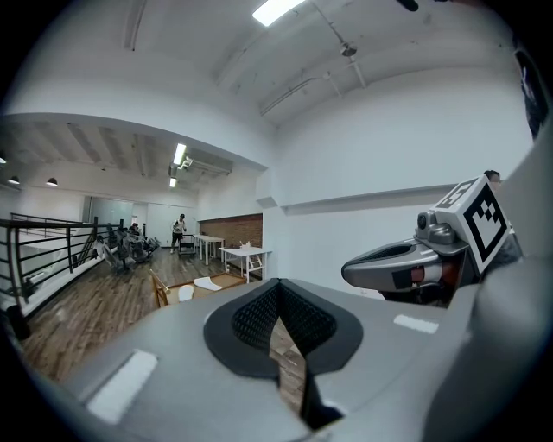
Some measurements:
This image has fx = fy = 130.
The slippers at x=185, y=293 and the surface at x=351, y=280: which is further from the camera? slippers at x=185, y=293
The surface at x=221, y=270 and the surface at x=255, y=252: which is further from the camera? surface at x=221, y=270
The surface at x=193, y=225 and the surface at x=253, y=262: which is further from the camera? surface at x=193, y=225
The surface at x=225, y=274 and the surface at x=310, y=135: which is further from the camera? surface at x=310, y=135
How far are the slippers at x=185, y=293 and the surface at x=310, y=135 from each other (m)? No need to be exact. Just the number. 2.4
